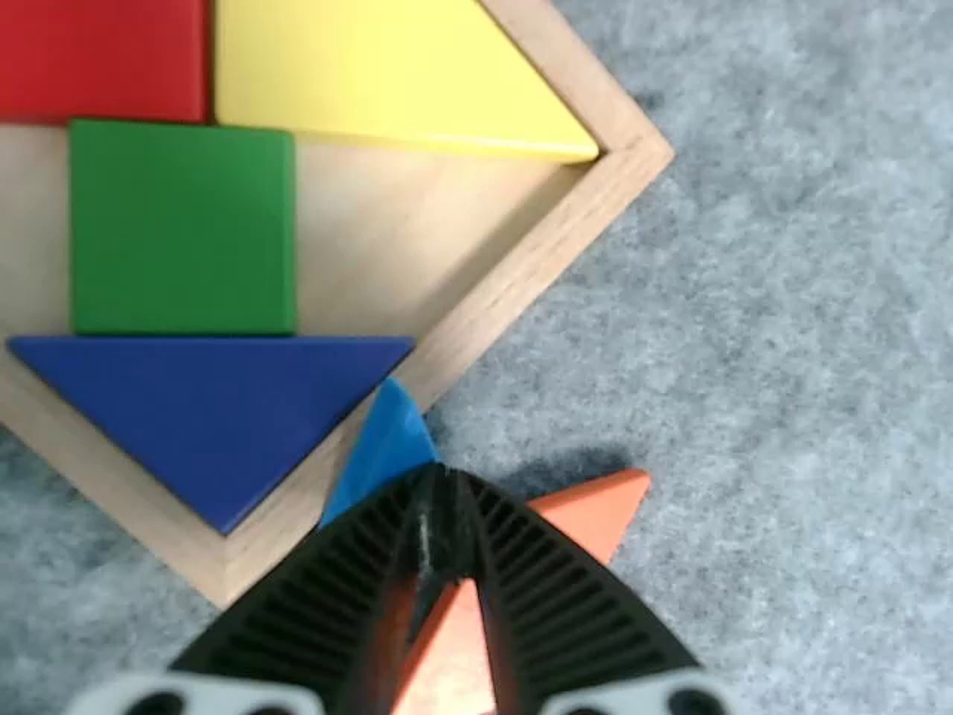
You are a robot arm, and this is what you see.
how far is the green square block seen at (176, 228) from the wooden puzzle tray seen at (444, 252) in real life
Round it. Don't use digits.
five centimetres
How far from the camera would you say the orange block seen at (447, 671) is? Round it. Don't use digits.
twelve centimetres
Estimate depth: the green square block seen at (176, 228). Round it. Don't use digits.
eleven centimetres
